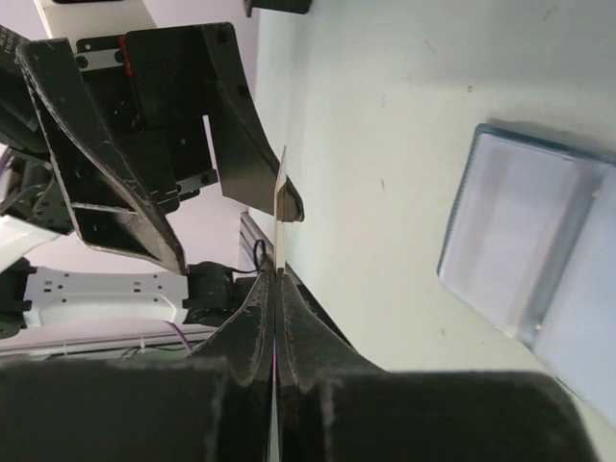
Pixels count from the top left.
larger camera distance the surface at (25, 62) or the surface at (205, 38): the surface at (205, 38)
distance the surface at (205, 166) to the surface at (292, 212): 0.086 m
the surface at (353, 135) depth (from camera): 0.414 m
